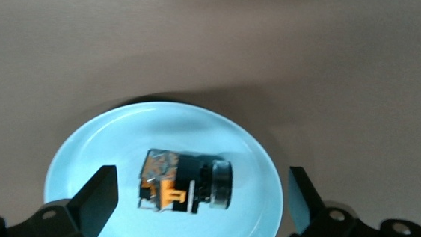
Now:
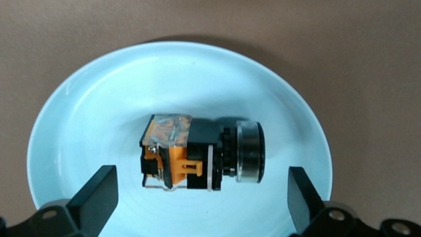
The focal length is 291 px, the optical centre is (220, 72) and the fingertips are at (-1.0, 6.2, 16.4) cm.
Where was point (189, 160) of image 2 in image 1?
[175, 190]
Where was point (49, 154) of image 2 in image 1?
[63, 181]
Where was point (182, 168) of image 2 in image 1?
[169, 196]
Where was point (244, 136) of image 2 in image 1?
[217, 173]
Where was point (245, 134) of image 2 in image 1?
[219, 171]
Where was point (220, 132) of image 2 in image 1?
[200, 168]
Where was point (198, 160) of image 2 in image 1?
[183, 190]
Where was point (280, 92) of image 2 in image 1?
[247, 140]
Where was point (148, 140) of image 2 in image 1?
[145, 174]
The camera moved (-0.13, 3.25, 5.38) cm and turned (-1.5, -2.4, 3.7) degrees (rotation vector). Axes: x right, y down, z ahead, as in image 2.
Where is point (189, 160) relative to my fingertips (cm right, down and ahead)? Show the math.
Same point in image 1: (175, 190)
Lens distortion: small
With the camera's turn undone = (175, 190) rotated by (1.5, 2.4, -3.7) degrees = (195, 183)
Shift in y = 183 - 160 = 23 px
Pixels from centre = 183 - 72 = 111 px
Depth = (focal length · move down - pixels from centre · move ahead) / shift = (291 · 3.25 - 111 · 5.38) / 23 = (945.75 - 597.18) / 23 = 348.57 / 23 = 15.2 cm
Right of the camera = (x - centre x) · depth / focal length = (189 - 220) · 15.2 / 291 = -1.6 cm
Down from the camera = (y - centre y) · depth / focal length = (160 - 72) · 15.2 / 291 = 4.6 cm
From the fingertips = (right, down, depth) - fingertips = (-1.6, 4.6, 15.2) - (-1.0, 6.2, 16.4) = (-0.6, -1.6, -1.2) cm
Between the fingers? maybe
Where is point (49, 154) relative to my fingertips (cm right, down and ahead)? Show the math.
Same point in image 1: (63, 181)
Lens distortion: small
With the camera's turn undone = (63, 181) rotated by (1.5, 2.4, -3.7) degrees = (87, 179)
Shift in x = 87 - 49 = 38 px
Pixels from centre = 87 - 220 = -133 px
Depth = (focal length · move right - pixels from centre · move ahead) / shift = (291 · (-0.13) - (-133) · 5.38) / 38 = (-37.83 - (-715.54)) / 38 = 677.71 / 38 = 17.8 cm
Right of the camera ≈ -10.6 cm
Down from the camera ≈ 5.1 cm
From the fingertips = (right, down, depth) - fingertips = (-10.6, 5.1, 17.8) - (-1.0, 6.2, 16.4) = (-9.6, -1.1, 1.4) cm
Between the fingers? no
